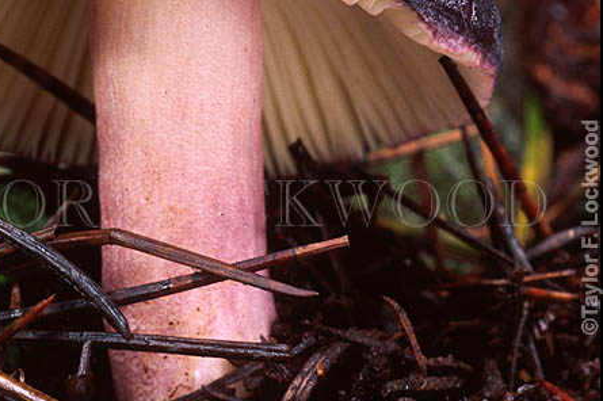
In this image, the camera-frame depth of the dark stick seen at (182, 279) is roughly 154 millimetres.
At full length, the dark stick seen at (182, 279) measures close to 43 millimetres.
